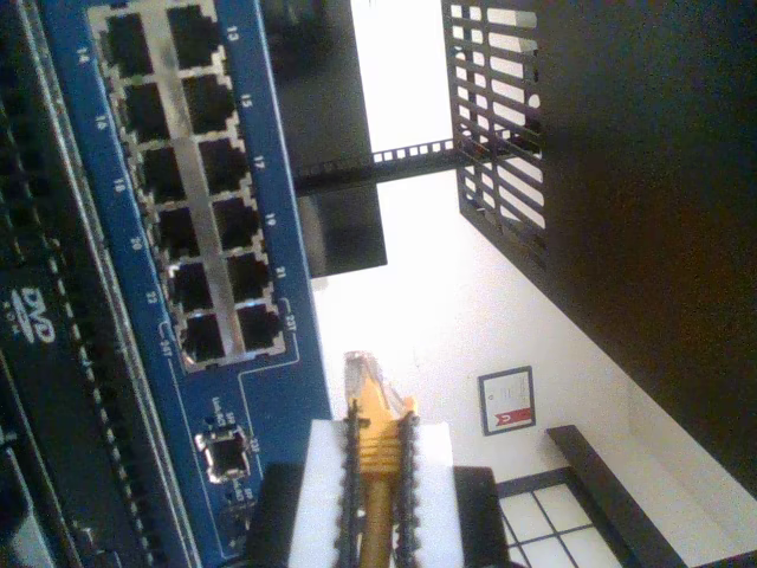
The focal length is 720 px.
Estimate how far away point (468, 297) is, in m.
3.071
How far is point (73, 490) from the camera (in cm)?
17.5
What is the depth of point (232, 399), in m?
0.188
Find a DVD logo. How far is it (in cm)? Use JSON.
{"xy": [30, 310], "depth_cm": 15.7}
